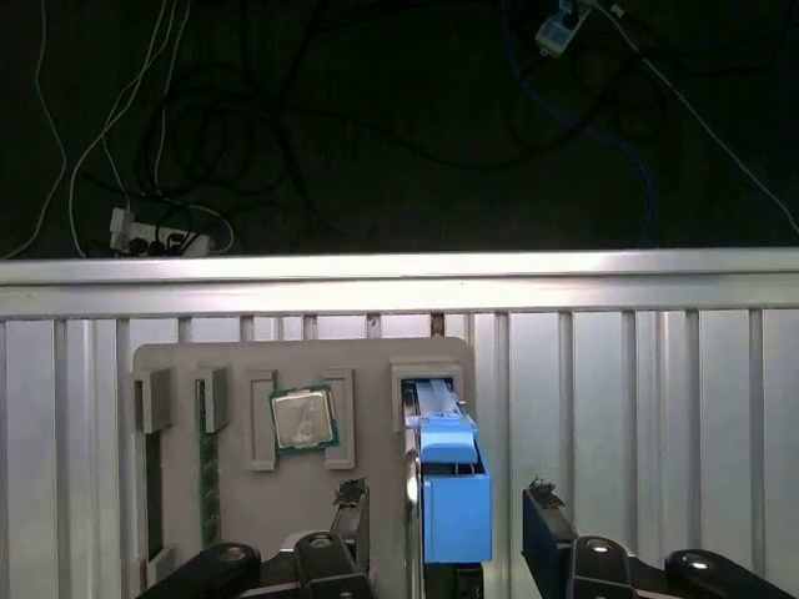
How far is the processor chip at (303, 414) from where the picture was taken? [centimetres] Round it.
About 29 centimetres.
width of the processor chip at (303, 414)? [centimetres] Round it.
Around 4 centimetres, I'd say.
